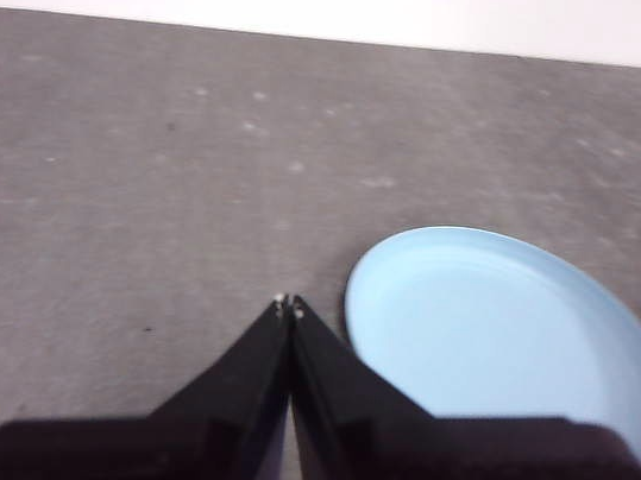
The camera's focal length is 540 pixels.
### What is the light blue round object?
A plate.

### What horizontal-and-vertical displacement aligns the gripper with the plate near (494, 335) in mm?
Right: 140 millimeters / down: 140 millimeters

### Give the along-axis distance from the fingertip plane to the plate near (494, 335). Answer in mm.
199 millimeters

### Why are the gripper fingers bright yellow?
They aren't yellow; they're dark, nearly black.

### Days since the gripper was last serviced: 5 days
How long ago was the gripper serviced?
The gripper was last serviced 5 days ago.

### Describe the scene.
A smooth, rounded piece of tableware lies on a worn, grayish-brown surface with pale specks, partly cut off at the right of the view. The dark gripper fingers reach in from the bottom, and a white strip runs along the top.

